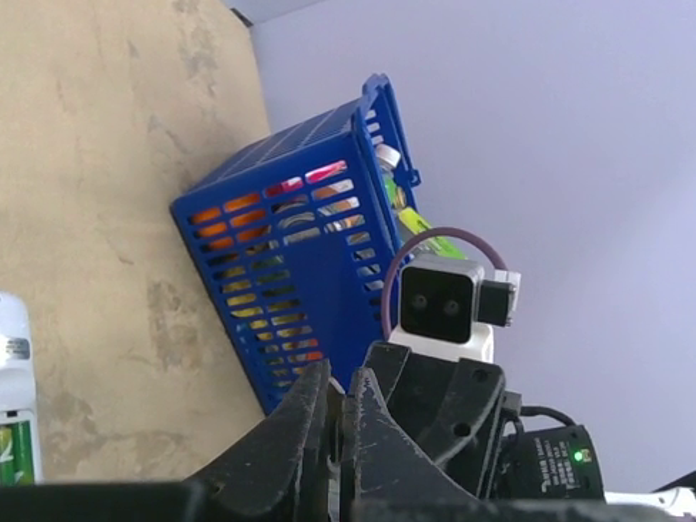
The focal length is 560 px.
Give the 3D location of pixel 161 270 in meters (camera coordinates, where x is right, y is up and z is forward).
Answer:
(-0.165, -0.009, 0.501)

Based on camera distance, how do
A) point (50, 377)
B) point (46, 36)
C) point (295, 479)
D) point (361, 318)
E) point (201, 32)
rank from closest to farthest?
point (295, 479), point (50, 377), point (46, 36), point (361, 318), point (201, 32)

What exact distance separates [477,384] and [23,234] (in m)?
0.298

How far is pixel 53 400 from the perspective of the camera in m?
0.351

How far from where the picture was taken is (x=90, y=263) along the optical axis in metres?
0.414

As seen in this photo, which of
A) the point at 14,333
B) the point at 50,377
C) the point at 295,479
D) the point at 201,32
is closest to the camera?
the point at 295,479

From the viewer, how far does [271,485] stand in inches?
2.85

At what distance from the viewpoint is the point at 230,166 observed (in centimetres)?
58.2

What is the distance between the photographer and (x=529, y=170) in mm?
806

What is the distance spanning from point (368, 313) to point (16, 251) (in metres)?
0.291

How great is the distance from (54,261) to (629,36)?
0.778 meters

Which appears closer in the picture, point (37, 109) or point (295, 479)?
point (295, 479)

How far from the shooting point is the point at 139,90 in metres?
0.536

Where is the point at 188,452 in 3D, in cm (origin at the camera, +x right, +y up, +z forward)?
(-13.6, -16.4, 47.2)

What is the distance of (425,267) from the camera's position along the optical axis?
0.299 metres

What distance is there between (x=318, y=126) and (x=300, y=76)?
0.382m

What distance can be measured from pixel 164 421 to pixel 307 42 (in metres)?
0.680

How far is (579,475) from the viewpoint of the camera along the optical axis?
300 millimetres

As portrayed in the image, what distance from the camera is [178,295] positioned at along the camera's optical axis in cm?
51.7

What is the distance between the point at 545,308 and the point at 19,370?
2.202 ft

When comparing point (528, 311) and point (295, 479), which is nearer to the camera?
point (295, 479)

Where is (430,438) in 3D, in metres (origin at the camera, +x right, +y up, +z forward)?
(0.035, -0.075, 0.230)

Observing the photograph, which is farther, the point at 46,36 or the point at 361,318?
the point at 361,318
